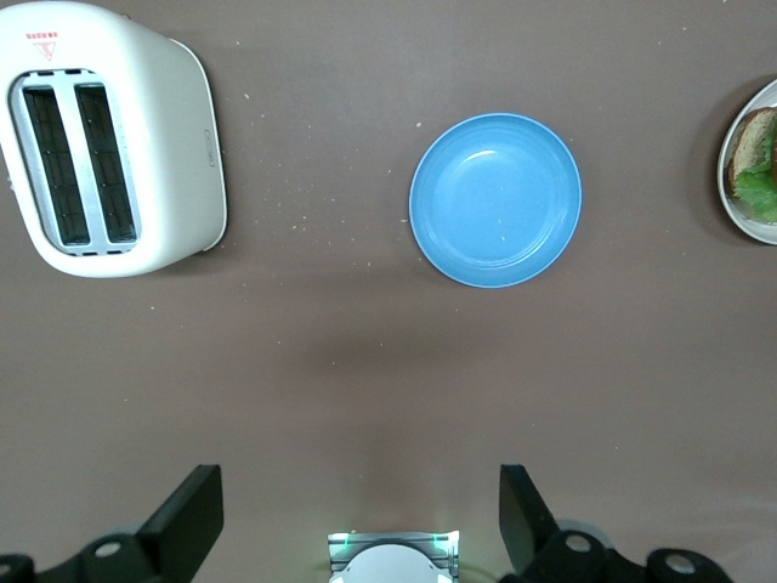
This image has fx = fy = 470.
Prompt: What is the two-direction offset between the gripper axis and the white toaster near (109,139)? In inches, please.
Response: left 9.7, up 7.1

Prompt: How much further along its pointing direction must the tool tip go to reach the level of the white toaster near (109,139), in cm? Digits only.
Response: 27.4

